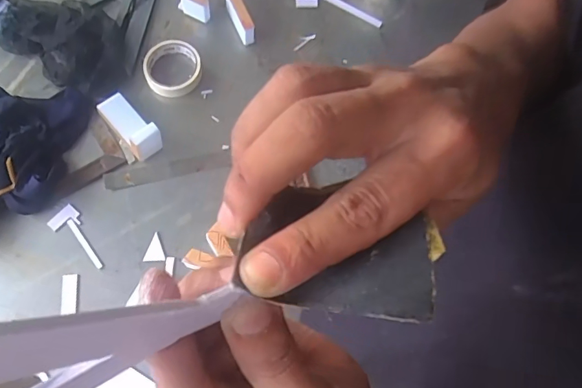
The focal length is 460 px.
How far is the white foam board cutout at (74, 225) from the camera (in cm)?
67.6
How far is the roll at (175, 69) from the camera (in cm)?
74.4
